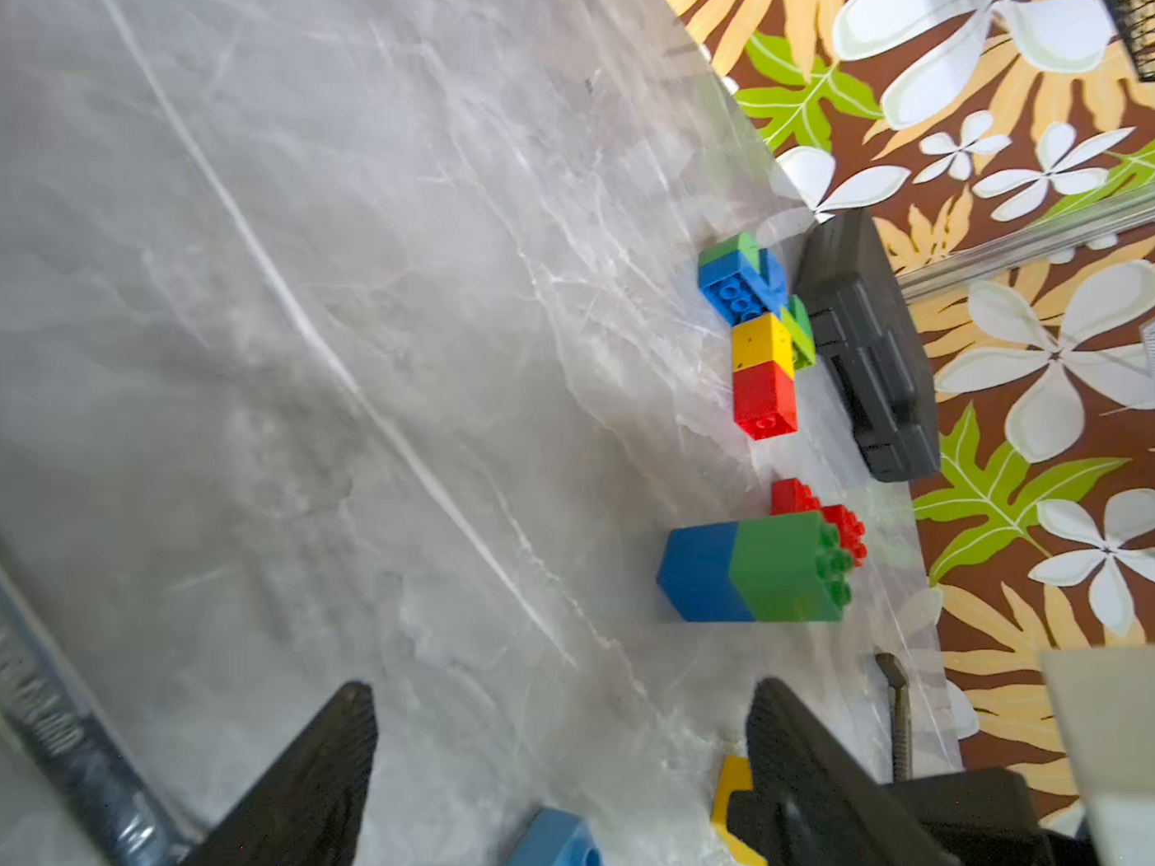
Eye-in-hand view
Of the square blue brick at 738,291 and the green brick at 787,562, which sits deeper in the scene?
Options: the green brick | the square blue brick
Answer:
the square blue brick
